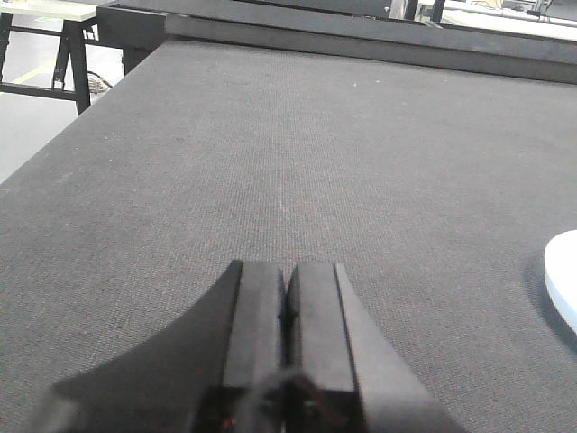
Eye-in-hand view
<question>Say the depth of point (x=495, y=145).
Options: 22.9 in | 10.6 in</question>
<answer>22.9 in</answer>
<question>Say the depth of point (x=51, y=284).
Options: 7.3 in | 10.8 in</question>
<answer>10.8 in</answer>
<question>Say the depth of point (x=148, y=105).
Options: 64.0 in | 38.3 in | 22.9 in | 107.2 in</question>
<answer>22.9 in</answer>
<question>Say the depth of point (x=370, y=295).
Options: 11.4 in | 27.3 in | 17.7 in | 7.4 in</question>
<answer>11.4 in</answer>
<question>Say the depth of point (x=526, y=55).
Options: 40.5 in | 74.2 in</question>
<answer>40.5 in</answer>
